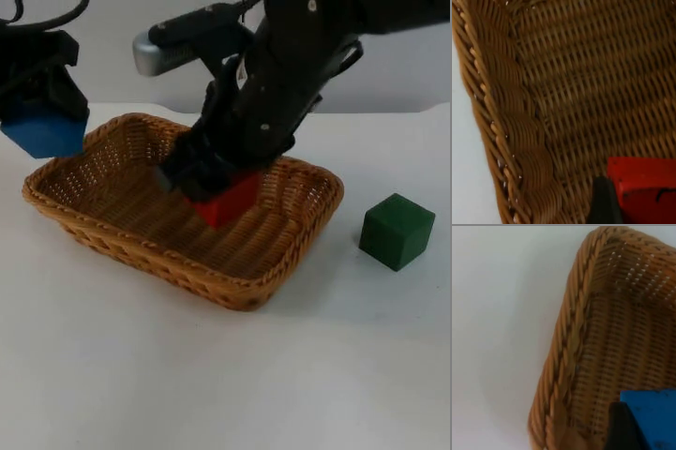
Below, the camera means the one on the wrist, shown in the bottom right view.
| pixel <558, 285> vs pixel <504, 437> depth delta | 2 inches |
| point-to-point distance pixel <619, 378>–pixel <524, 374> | 3 inches |
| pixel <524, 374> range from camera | 10 inches |
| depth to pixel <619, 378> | 10 inches |
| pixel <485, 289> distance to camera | 10 inches |
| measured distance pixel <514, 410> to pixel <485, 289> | 4 inches |
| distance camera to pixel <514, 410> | 9 inches |
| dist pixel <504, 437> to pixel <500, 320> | 4 inches |
